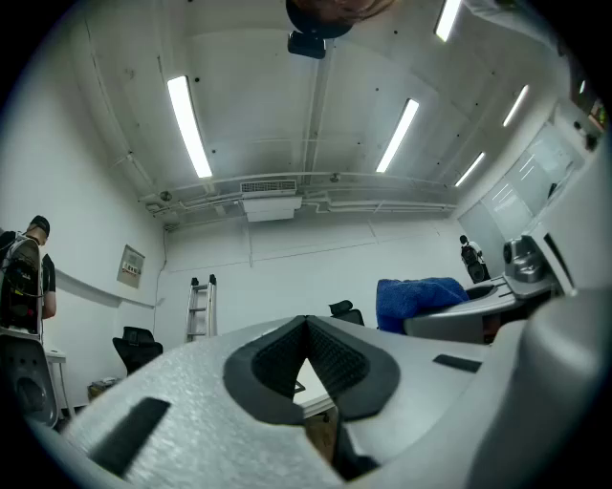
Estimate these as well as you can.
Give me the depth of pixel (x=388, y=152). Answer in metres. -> 1.807 m
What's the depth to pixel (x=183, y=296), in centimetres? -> 200.9 cm
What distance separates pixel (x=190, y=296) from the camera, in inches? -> 77.8 in
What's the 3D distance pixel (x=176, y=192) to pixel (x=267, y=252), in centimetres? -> 199.9 cm
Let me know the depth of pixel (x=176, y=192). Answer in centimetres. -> 191.0 cm
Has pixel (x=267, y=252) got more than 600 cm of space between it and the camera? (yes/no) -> no
